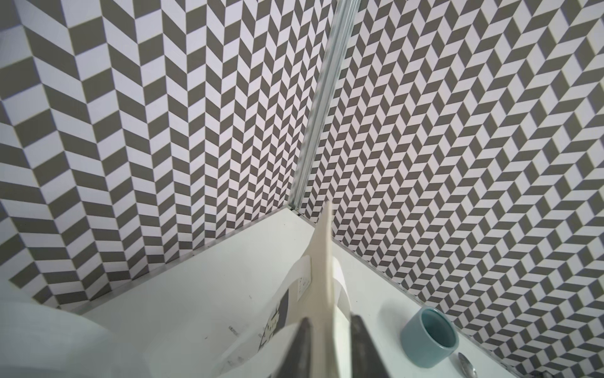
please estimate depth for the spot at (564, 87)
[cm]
Roughly 31.4 centimeters from the viewpoint.
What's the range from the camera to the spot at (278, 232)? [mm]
Somewhere near 541 millimeters.
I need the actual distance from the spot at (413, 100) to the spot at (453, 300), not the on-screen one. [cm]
approx 44.5 centimeters
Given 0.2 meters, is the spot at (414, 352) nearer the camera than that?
No.
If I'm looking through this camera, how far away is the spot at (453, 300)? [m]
Roughly 0.513 meters from the viewpoint.
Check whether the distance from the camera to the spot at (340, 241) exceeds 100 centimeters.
No.
